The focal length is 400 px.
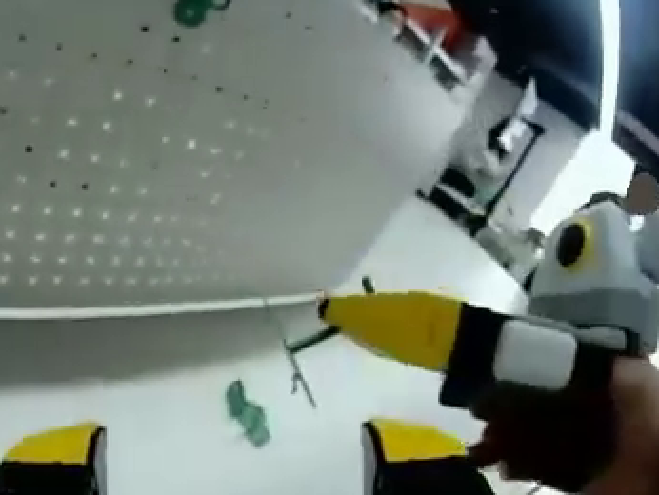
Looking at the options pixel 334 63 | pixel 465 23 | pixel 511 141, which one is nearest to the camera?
pixel 334 63

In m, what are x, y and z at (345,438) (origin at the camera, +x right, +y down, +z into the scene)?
(0.029, 0.223, 0.442)

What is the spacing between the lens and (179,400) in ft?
1.149

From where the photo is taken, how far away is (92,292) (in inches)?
13.45

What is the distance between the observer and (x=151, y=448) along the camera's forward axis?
11.47 inches

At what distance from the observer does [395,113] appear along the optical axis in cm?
45.8

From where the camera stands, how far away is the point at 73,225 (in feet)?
0.917

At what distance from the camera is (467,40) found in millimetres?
4254

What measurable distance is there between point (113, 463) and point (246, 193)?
0.912 ft

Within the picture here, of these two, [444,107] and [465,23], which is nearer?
[444,107]

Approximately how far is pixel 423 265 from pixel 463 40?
4.235m

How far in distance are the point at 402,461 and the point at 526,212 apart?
5552 mm

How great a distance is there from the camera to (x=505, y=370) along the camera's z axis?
0.427ft

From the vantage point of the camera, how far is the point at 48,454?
0.238ft

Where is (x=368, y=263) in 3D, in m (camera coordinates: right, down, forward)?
(0.089, 0.036, 0.914)

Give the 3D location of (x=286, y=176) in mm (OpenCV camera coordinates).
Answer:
(-43, -73, 409)

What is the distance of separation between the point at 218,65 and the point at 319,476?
394mm

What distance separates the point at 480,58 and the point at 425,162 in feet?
15.248

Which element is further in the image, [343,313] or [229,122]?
[229,122]

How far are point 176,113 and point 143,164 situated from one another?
0.049 m

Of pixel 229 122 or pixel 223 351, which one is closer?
pixel 229 122

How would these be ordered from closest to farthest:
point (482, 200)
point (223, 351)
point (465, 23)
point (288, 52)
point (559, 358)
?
1. point (559, 358)
2. point (288, 52)
3. point (223, 351)
4. point (482, 200)
5. point (465, 23)

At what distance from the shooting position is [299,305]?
2.004 feet
